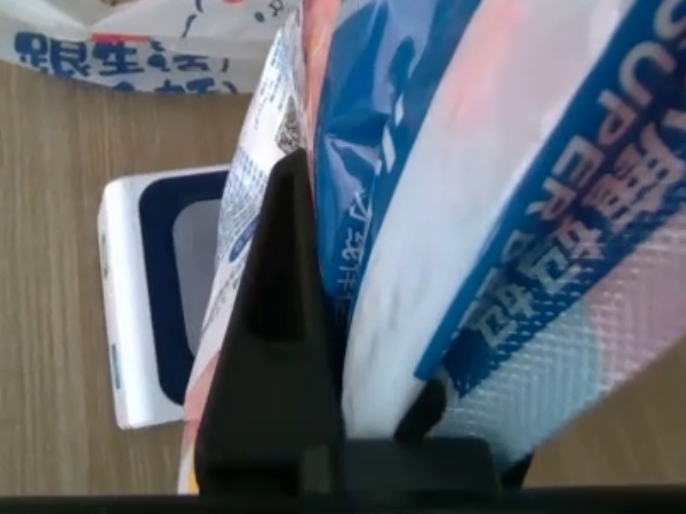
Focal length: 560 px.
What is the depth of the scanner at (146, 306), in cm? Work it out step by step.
True size ~ 9.4 cm
Edge pixels: (130, 430), (165, 171)
Size in pixels = sqrt((165 - 130)**2 + (430 - 171)**2) = 261 px
Depth = focal length * true size / size in pixels = 560 * 9.4 / 261 = 20.2 cm
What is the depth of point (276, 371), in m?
0.072
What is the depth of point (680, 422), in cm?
30.8
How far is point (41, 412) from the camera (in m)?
0.227
